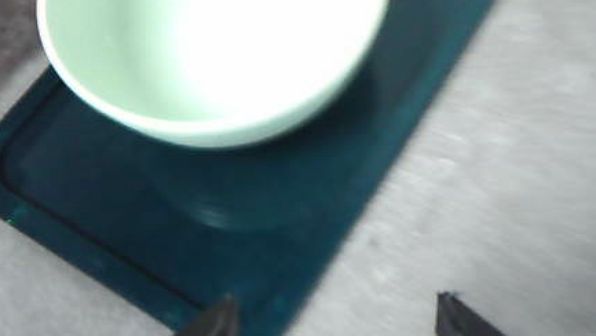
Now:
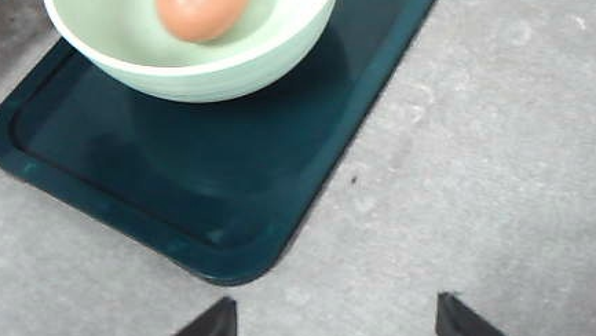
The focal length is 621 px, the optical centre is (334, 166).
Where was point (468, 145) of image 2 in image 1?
[504, 210]
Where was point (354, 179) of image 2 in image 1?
[372, 242]
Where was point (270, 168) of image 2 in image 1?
[282, 226]
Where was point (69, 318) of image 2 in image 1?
out of view
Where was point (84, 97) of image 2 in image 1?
[81, 127]
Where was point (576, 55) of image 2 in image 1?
out of view
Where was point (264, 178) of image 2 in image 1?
[275, 237]
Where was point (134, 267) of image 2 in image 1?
[129, 332]
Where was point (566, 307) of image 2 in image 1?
out of view
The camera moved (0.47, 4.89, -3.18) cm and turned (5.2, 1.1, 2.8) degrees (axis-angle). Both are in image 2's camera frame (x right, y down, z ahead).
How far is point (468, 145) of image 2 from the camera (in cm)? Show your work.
In image 1: (504, 210)
Lens distortion: small
Without the rotation = (504, 210) rotated by (-5.2, -1.1, -2.8) degrees = (496, 259)
Disparity in y = 259 - 145 = 114 px
Pixels from centre = 259 - 166 = 93 px
Depth = (focal length * move down - pixels from centre * move ahead) / disparity = (621 * 4.89 - 93 * (-3.18)) / 114 = (3036.69 - (-295.74)) / 114 = 3332.43 / 114 = 29.2 cm
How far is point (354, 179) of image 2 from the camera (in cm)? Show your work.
In image 1: (372, 242)
Lens distortion: small
Without the rotation = (372, 242) rotated by (-5.2, -1.1, -2.8) degrees = (366, 298)
Disparity in y = 298 - 179 = 119 px
Pixels from centre = 298 - 166 = 132 px
Depth = (focal length * move down - pixels from centre * move ahead) / disparity = (621 * 4.89 - 132 * (-3.18)) / 119 = (3036.69 - (-419.76)) / 119 = 3456.45 / 119 = 29.0 cm
